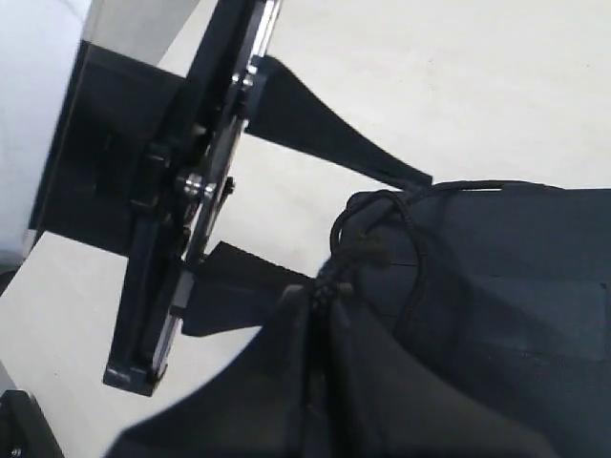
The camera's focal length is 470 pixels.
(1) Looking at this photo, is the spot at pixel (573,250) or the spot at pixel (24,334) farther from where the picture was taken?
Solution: spot at pixel (24,334)
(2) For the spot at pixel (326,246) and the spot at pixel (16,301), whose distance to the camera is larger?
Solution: spot at pixel (16,301)
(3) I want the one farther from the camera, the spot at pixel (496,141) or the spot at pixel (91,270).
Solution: spot at pixel (91,270)
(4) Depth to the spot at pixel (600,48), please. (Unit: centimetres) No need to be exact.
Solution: 40
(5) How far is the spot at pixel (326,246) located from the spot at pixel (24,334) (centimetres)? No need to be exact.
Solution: 42
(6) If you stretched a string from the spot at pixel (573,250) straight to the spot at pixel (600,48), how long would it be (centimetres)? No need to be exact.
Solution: 22
